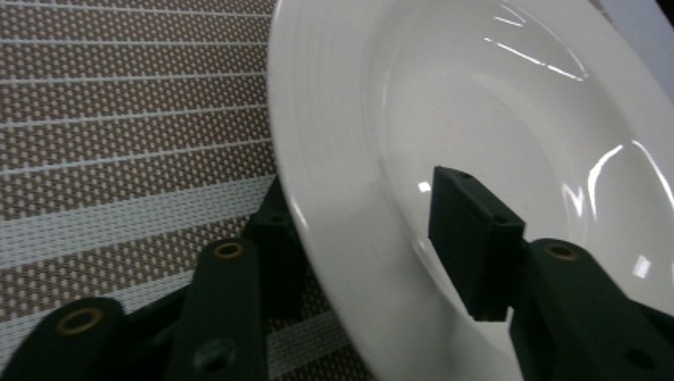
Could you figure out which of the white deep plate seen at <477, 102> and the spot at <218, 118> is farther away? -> The white deep plate seen at <477, 102> is farther.
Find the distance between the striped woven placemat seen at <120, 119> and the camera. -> Around 9.9 cm.
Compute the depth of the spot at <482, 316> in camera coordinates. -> Its depth is about 7.3 cm.
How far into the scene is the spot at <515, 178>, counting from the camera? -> The camera is 14.6 cm from the spot at <515, 178>.
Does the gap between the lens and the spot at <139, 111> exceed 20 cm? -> No.
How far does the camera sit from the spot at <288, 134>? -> 7.7 cm.
